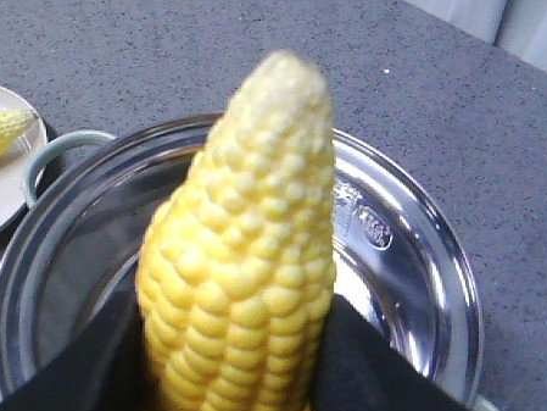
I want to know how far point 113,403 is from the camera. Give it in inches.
Approx. 3.6 inches.
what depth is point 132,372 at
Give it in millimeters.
Approx. 103 millimeters.
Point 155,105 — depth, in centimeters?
Approx. 55.9 centimeters.
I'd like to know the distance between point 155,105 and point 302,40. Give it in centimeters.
Approx. 17.2 centimeters.
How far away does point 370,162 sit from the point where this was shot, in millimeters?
Approx. 350 millimeters.
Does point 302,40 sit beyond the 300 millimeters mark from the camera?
Yep.
